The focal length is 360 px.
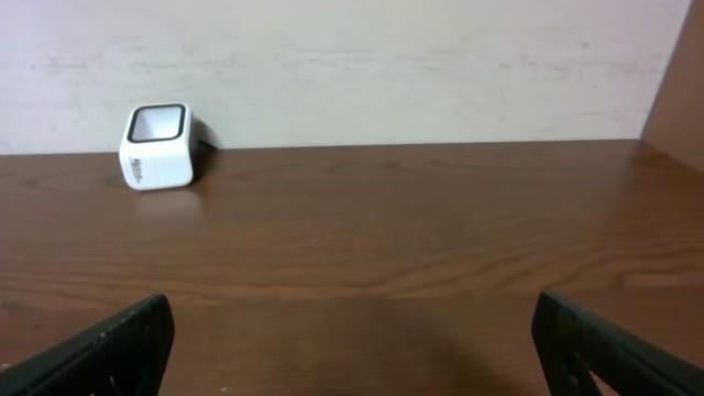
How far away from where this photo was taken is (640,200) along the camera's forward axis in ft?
1.45

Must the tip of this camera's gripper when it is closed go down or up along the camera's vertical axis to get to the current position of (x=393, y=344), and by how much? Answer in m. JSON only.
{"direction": "down", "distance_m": 0.080}

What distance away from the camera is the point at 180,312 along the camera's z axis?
30.6 cm

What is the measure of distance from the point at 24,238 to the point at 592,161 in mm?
753

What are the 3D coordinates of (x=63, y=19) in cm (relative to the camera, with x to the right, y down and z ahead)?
(-39.9, -24.8, 49.4)

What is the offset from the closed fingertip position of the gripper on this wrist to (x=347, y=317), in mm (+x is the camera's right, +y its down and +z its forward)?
(-1, 66, 204)

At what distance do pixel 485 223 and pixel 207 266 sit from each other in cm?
30.3

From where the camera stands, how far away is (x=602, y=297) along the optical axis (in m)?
0.31

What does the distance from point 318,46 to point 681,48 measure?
1.748 ft

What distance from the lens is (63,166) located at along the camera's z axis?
0.55 meters

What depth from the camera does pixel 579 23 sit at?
0.51m

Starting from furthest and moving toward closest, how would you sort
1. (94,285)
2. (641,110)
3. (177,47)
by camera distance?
(641,110), (177,47), (94,285)

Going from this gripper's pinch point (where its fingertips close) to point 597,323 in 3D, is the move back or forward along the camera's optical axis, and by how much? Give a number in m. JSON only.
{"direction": "back", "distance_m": 0.021}

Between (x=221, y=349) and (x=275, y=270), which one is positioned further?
(x=275, y=270)

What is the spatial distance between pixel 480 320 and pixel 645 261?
196 millimetres

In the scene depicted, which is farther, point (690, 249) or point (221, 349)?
point (690, 249)

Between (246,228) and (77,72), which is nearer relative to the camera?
(246,228)

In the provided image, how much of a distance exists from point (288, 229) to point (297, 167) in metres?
0.15

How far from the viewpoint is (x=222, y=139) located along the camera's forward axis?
586mm

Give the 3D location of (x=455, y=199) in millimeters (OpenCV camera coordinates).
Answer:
(135, 4, 450)

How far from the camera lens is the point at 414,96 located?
1.822 ft

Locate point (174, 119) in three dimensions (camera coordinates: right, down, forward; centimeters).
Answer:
(-24.6, -10.9, 50.1)

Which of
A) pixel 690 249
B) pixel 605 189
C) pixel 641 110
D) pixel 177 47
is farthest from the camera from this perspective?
pixel 641 110

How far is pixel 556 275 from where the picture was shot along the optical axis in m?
0.33

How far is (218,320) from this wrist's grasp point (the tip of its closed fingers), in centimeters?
24.2

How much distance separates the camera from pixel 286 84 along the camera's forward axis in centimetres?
54.3

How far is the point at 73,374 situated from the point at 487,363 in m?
0.27
